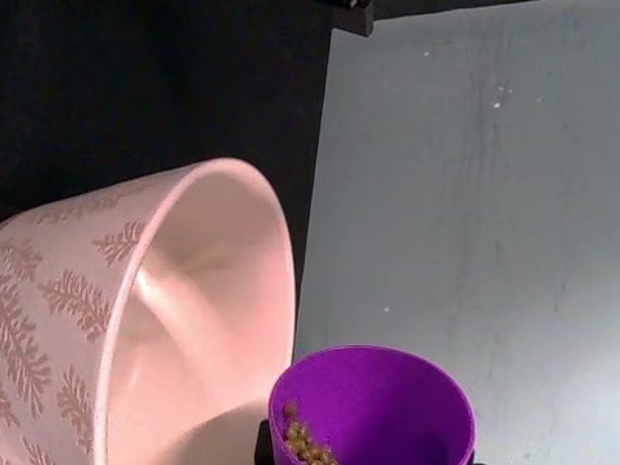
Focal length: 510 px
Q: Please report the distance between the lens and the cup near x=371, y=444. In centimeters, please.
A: about 16.0 centimeters
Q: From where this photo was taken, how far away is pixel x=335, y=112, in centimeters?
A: about 84.4 centimeters
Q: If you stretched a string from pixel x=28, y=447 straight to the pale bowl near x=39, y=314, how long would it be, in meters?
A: about 0.032 meters
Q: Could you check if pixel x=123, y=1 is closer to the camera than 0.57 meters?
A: yes
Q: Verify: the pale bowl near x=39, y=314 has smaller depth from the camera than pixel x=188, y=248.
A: yes
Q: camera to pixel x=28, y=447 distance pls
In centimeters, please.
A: about 12.4 centimeters
